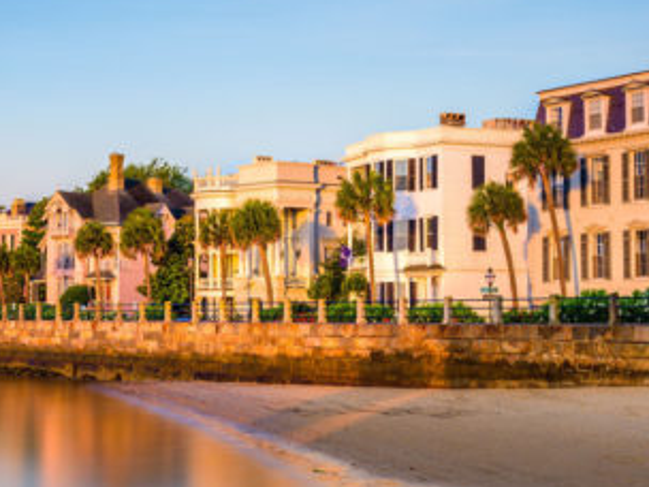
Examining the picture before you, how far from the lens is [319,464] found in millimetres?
24177

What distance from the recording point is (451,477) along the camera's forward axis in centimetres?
2052

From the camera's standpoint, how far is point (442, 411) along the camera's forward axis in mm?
29943

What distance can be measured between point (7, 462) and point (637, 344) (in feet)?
55.1

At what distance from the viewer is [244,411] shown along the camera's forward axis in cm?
3509

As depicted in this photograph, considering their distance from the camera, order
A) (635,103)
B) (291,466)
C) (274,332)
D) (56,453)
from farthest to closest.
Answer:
(635,103) → (274,332) → (56,453) → (291,466)

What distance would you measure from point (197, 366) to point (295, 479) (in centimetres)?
2649

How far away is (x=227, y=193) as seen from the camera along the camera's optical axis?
79.2 m

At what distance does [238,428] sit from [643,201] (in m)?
26.7

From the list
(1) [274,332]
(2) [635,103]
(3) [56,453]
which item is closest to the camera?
(3) [56,453]

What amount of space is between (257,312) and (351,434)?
2021cm

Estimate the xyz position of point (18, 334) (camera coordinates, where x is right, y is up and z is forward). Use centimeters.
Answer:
(-1692, -503, 6578)

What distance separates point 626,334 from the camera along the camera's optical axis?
3339 cm

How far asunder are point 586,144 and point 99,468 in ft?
113

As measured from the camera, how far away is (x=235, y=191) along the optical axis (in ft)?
258

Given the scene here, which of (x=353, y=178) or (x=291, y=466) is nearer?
(x=291, y=466)

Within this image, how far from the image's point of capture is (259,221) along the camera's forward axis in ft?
221

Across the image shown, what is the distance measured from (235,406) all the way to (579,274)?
2373cm

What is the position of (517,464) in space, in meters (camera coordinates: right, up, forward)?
(3.28, -3.77, 20.97)

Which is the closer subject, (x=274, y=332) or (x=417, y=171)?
(x=274, y=332)

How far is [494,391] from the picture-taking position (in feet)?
114

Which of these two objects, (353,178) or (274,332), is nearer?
(274,332)

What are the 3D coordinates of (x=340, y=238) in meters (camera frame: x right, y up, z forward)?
(1.00, 0.35, 77.32)
